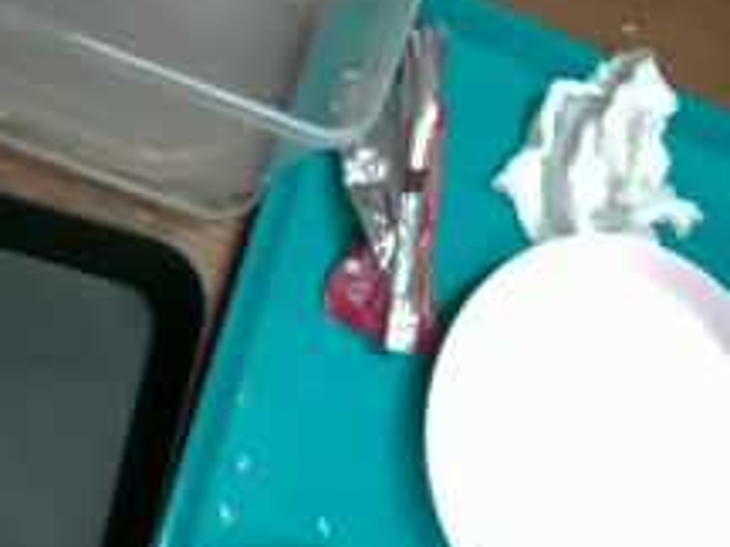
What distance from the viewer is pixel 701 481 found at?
0.52 m

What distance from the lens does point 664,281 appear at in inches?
20.64

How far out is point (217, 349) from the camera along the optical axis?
42.8 cm

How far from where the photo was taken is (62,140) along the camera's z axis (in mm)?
428

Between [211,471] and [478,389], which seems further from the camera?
[478,389]

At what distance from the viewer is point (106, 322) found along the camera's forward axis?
42.3 cm

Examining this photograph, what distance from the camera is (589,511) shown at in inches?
19.43

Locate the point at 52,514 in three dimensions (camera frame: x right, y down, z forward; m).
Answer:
(-0.118, 0.091, 0.399)

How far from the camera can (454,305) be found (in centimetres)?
49.0

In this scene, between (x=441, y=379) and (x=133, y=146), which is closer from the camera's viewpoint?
(x=133, y=146)

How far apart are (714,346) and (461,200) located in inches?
5.44

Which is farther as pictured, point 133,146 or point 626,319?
point 626,319

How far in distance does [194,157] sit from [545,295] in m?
0.17

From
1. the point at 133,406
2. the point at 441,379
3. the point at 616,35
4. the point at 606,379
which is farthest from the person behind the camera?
the point at 616,35

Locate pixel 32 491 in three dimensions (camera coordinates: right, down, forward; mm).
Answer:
(-125, 82, 398)

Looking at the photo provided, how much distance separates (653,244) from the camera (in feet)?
1.71

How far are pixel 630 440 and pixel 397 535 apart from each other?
0.12m

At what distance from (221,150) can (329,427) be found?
12.3 cm

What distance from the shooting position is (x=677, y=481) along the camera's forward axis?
0.52 metres

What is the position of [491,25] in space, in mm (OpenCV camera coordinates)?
(55, -112, 517)

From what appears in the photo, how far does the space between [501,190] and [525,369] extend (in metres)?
0.08

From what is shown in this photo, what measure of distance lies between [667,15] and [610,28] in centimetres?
3.7

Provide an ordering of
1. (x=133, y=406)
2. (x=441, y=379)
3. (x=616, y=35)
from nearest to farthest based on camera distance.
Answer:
(x=133, y=406) < (x=441, y=379) < (x=616, y=35)
